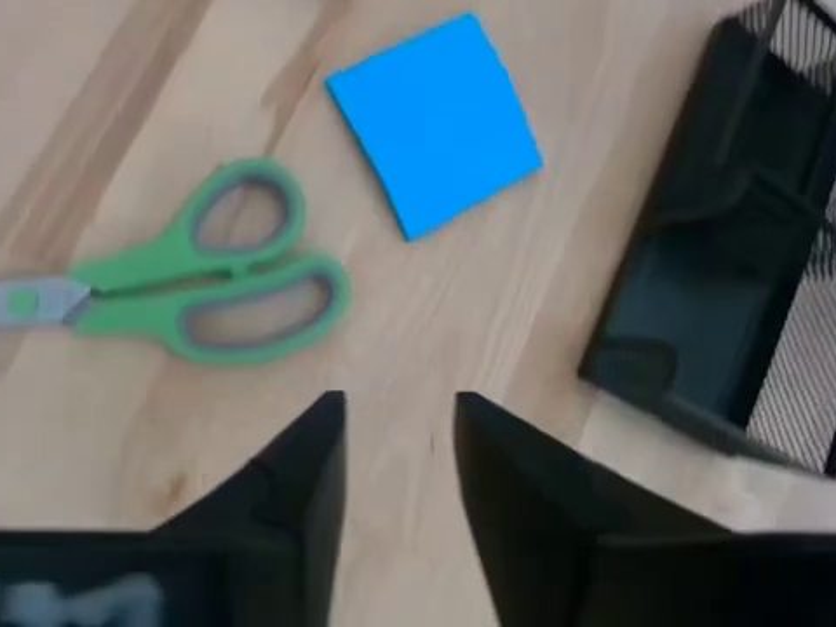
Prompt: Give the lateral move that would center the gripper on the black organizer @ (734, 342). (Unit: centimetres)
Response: 19.3 cm right

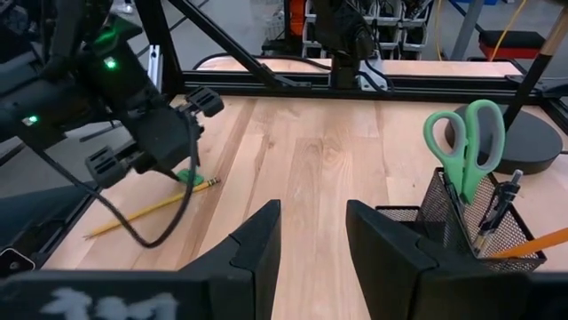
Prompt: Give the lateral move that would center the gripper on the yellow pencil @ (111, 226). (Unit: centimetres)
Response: 24.1 cm left

